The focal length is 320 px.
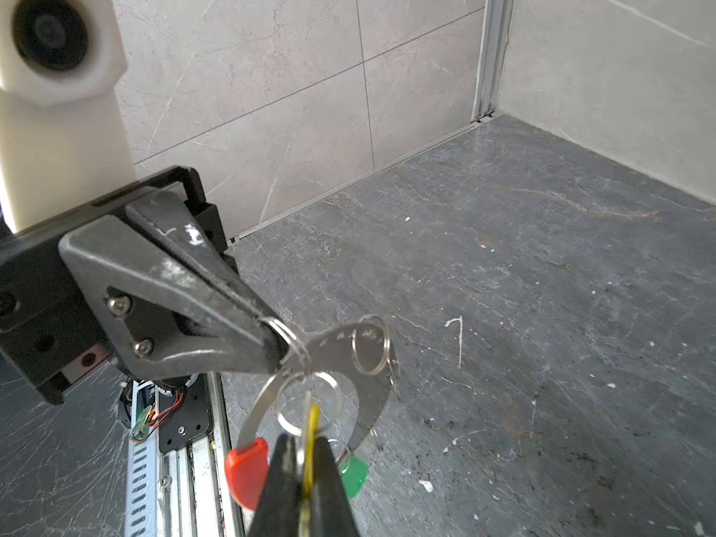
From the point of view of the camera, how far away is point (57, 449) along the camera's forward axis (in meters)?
0.391

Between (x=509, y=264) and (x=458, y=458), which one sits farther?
(x=509, y=264)

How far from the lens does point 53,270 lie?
0.316 feet

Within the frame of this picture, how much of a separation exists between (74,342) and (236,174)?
0.578 m

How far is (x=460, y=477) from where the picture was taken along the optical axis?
343 millimetres

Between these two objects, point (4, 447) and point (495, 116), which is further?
point (495, 116)

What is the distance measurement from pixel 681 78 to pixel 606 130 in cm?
10.9

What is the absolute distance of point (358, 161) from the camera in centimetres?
75.0

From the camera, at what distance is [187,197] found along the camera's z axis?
0.154 m

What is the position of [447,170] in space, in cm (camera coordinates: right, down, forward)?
(16.7, -17.9, 66.4)

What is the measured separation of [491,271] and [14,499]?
2.324 ft

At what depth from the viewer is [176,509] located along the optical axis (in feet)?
1.108

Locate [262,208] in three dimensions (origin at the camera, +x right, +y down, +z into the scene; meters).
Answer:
(-0.222, -0.127, 0.705)

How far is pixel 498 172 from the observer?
63.4 centimetres

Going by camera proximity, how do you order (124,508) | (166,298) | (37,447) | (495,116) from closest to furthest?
(166,298) < (124,508) < (37,447) < (495,116)

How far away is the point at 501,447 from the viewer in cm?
35.6

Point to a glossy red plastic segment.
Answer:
(247, 471)

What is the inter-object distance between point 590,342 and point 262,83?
604 millimetres
